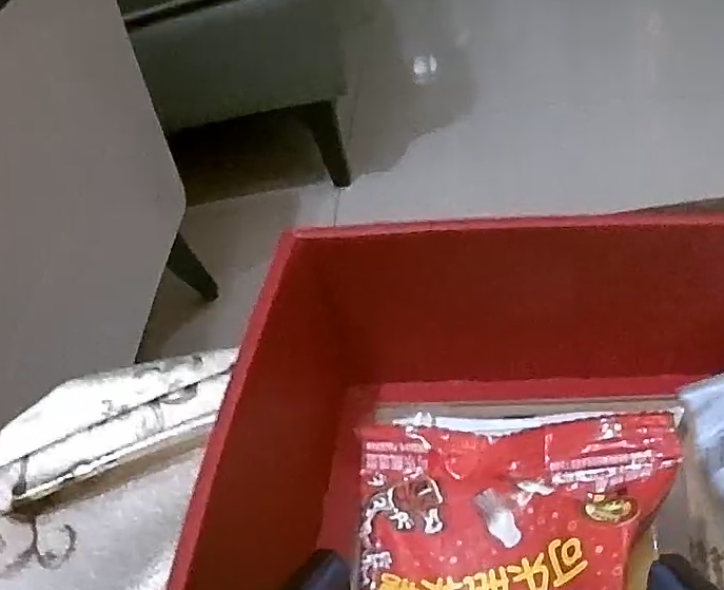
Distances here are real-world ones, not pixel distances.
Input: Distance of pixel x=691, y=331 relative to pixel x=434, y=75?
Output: 895 millimetres.
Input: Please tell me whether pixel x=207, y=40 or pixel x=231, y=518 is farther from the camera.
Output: Pixel x=207, y=40.
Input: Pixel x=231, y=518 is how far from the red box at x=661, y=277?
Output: 146 millimetres.
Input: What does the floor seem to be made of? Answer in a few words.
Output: Glossy, pale tiles
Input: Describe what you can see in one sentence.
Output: A red open box holds a shiny red snack packet with yellow characters, with a patterned cloth to its left and dark furniture legs on a pale glossy floor beyond.
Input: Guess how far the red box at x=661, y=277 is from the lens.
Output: 231 millimetres.
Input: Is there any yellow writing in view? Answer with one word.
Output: Yes
